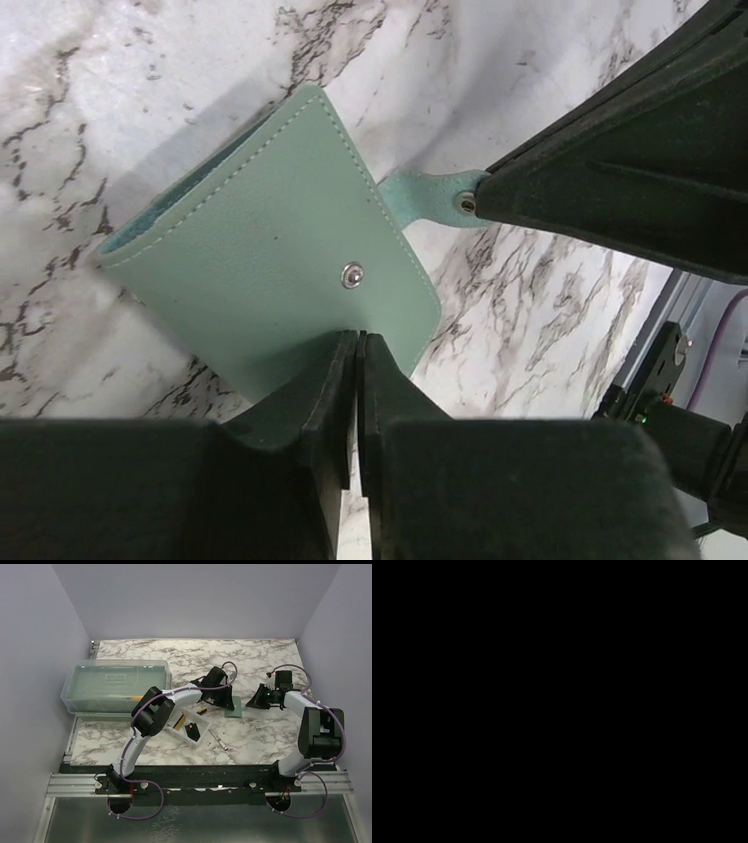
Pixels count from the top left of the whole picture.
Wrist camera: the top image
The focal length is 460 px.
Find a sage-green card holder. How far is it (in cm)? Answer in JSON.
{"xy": [259, 258], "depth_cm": 12.1}
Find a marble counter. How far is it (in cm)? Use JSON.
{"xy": [141, 70], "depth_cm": 11.5}
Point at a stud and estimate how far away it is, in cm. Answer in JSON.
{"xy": [352, 277], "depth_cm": 14.4}
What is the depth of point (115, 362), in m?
0.12
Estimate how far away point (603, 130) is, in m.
0.12
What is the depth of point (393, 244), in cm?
15.4
